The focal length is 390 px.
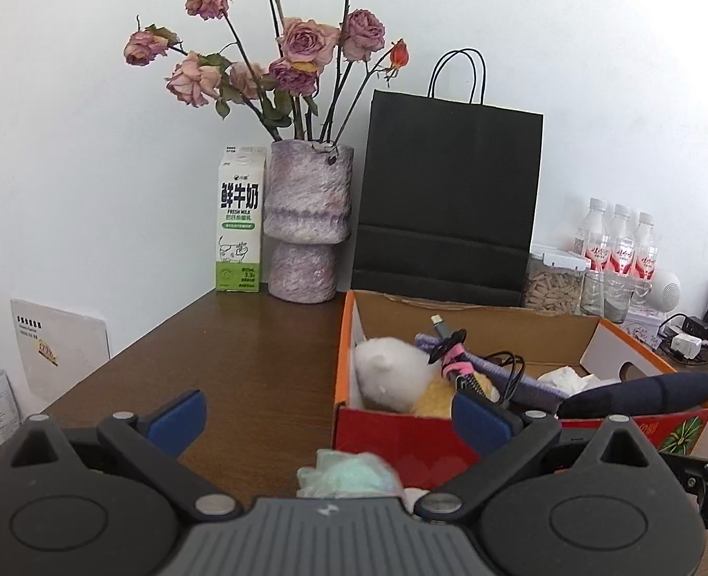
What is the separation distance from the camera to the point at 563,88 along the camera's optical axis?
553 mm

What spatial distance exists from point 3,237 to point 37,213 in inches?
8.17

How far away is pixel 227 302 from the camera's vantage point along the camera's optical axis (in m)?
0.560

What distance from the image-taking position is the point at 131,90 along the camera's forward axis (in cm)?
62.8

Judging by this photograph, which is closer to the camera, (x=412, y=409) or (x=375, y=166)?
(x=412, y=409)

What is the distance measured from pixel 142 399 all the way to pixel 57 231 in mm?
730

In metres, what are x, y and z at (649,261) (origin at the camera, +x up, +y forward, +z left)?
(0.052, 0.562, -0.554)

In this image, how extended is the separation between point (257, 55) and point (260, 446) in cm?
64.2

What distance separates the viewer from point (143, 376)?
33.1 centimetres

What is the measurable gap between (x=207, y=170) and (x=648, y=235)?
33.15 inches

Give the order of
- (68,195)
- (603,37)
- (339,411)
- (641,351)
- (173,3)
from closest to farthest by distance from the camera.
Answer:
(339,411) < (641,351) < (603,37) < (173,3) < (68,195)

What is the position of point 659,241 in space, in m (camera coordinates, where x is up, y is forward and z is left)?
(0.096, 0.596, -0.620)

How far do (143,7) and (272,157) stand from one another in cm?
52.6

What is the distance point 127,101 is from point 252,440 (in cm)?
73.8

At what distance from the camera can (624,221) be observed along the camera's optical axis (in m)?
0.569

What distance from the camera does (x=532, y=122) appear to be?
47.5 centimetres

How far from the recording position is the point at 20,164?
0.693m

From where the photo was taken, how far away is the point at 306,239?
0.546 meters

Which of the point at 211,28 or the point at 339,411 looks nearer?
the point at 339,411

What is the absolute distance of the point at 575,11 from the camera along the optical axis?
1.647 feet

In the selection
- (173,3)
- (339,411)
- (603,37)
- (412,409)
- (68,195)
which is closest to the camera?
(339,411)

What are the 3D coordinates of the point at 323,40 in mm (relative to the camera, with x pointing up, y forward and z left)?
(304, 403, 33)
